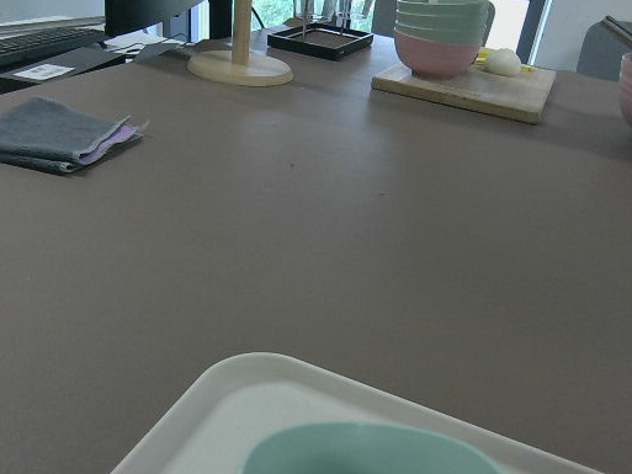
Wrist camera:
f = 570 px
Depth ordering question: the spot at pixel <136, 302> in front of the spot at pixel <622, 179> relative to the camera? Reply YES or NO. YES
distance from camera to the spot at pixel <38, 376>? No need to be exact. 28 centimetres
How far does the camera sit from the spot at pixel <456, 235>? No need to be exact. 46 centimetres
